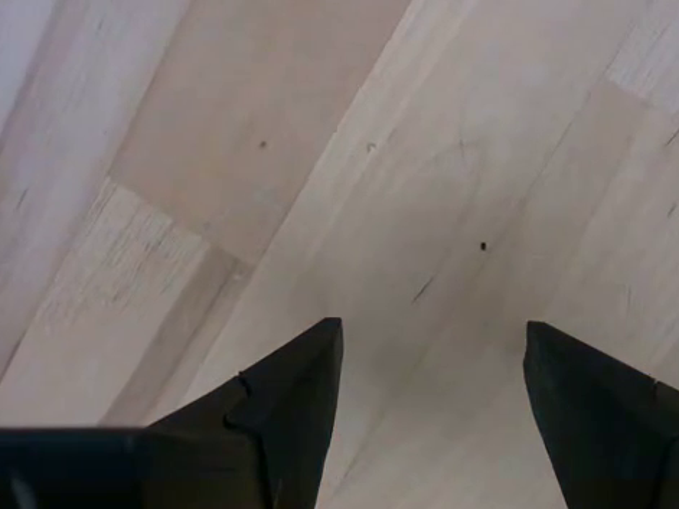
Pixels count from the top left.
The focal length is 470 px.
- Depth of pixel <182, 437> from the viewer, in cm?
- Looking through the camera, pixel <182, 437> is about 4.2 cm away.
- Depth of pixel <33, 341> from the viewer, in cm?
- Looking through the camera, pixel <33, 341> is about 13.5 cm away.
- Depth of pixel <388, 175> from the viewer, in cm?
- Looking through the camera, pixel <388, 175> is about 11.2 cm away.
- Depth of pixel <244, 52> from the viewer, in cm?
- Looking through the camera, pixel <244, 52> is about 11.8 cm away.
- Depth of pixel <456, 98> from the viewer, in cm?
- Looking through the camera, pixel <456, 98> is about 10.7 cm away.
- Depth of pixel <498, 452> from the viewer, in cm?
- Looking through the camera, pixel <498, 452> is about 10.9 cm away.
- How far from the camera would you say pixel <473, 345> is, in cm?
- The camera's distance to pixel <473, 345> comes out to 10.9 cm.
